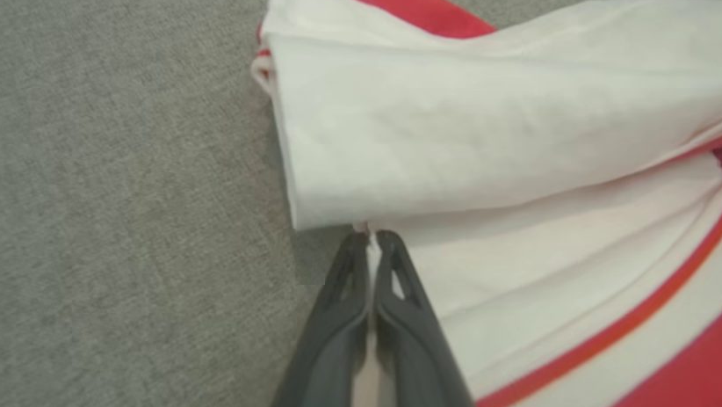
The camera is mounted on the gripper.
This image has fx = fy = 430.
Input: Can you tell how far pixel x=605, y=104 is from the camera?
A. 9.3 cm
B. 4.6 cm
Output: A. 9.3 cm
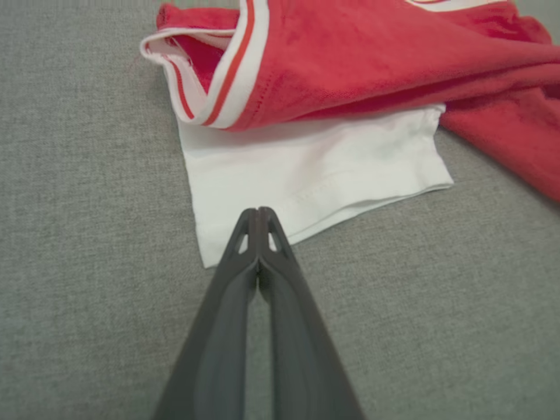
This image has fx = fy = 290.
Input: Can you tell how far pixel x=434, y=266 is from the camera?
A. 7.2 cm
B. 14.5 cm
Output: B. 14.5 cm
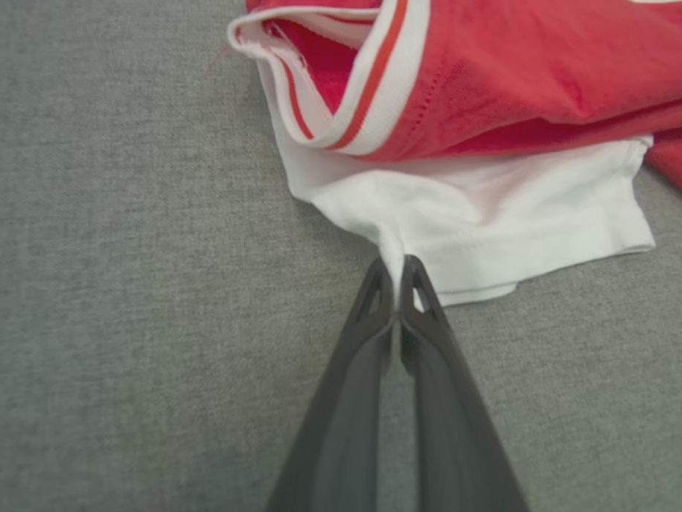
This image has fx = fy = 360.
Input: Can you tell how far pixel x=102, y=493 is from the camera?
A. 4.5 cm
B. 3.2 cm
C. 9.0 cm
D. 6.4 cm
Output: C. 9.0 cm
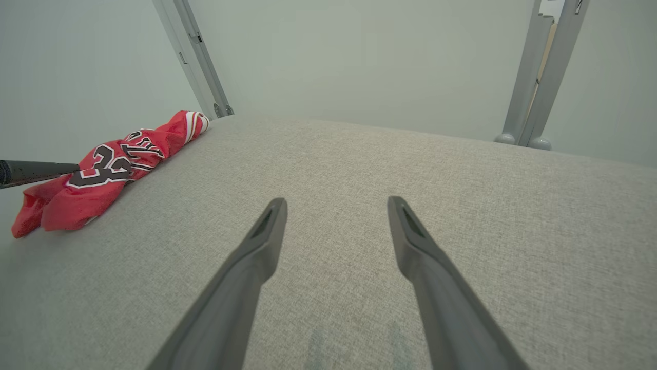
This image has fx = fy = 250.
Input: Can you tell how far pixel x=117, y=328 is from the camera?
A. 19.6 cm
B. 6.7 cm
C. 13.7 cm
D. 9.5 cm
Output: A. 19.6 cm
